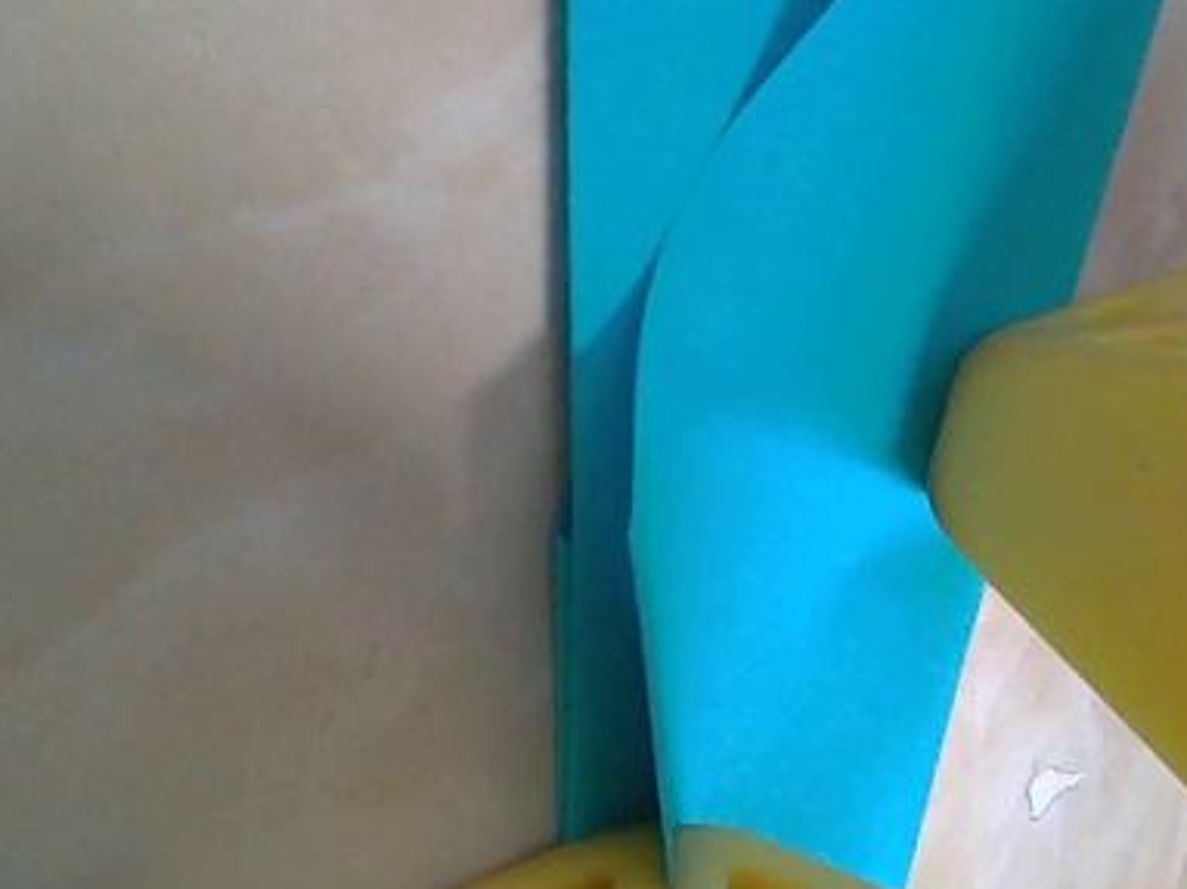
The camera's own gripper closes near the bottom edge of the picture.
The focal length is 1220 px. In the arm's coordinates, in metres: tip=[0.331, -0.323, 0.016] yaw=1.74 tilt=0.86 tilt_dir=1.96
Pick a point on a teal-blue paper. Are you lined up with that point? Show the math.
Teal-blue paper: at (872, 168)
Where the gripper would land if lowered straight down: (648, 872)
Error right in the picture ≈ 0.017 m
Error up in the picture ≈ 0.053 m
Picture right, in the arm's axes = (cos(yaw), sin(yaw)) = (cos(1.74), sin(1.74)) = (-0.168, 0.986)
Picture up, in the arm's axes = (-sin(yaw), cos(yaw)) = (-0.986, -0.168)
Move = error right × picture right + error up × picture up = 0.017 × (-0.168, 0.986) + 0.053 × (-0.986, -0.168) = (-0.055, 0.008) m
Target = tip + move = (0.331, -0.323) + (-0.055, 0.008) = (0.276, -0.315) m
Length of the move = √((-0.055)² + 0.008²) = 0.056 m
Lined up (within 0.02 m)? 0.056 ≥ 0.02, so no
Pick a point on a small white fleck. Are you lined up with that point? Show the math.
Small white fleck: at (1049, 785)
Where the gripper would land if lowered straight down: (648, 872)
Error right in the picture ≈ 0.073 m
Error up in the picture ≈ -0.026 m (measured parallel to the ground, though from here the point appears above the landing spot)
Picture right, in the arm's axes = (cos(yaw), sin(yaw)) = (cos(1.74), sin(1.74)) = (-0.168, 0.986)
Picture up, in the arm's axes = (-sin(yaw), cos(yaw)) = (-0.986, -0.168)
Move = error right × picture right + error up × picture up = 0.073 × (-0.168, 0.986) + (-0.026) × (-0.986, -0.168) = (0.013, 0.076) m
Target = tip + move = (0.331, -0.323) + (0.013, 0.076) = (0.344, -0.247) m
Length of the move = √(0.013² + 0.076²) = 0.077 m
Lined up (within 0.02 m)? 0.077 ≥ 0.02, so no
